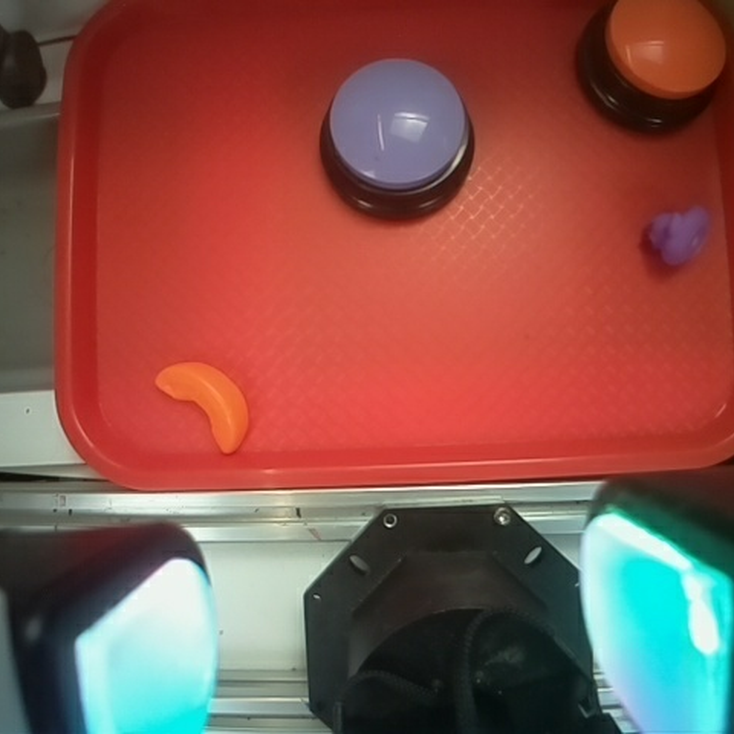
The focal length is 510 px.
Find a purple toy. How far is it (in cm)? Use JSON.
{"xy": [678, 236], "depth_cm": 29.3}
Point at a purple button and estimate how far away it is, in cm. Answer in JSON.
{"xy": [395, 123], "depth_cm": 27.4}
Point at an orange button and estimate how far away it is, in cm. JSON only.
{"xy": [662, 43], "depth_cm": 27.7}
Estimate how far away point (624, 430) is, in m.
0.303
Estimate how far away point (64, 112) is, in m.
0.296
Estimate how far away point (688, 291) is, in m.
0.308
